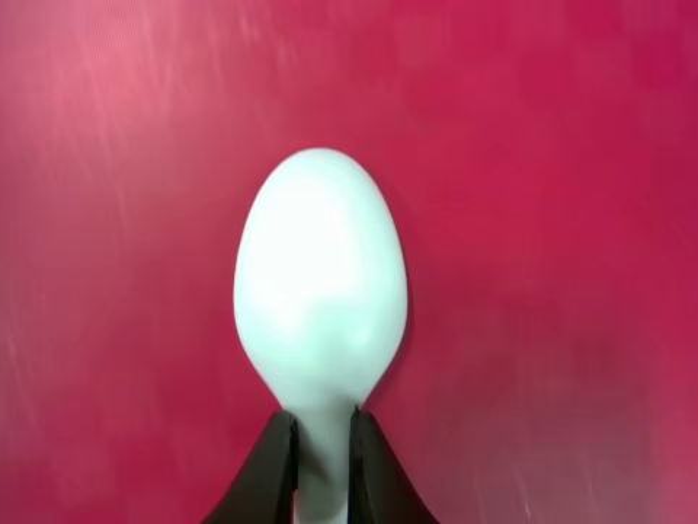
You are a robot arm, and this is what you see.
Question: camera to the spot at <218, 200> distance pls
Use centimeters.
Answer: About 9.7 centimeters from the camera.

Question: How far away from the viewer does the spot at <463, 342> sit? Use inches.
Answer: The spot at <463, 342> sits about 4.1 inches away.

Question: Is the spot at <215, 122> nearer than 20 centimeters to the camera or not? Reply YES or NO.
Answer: YES

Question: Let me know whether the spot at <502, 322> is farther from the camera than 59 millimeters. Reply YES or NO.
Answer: YES

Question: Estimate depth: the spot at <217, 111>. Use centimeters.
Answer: Roughly 9.6 centimeters.

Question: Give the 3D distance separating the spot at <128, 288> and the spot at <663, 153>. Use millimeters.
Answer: It's about 120 millimeters.

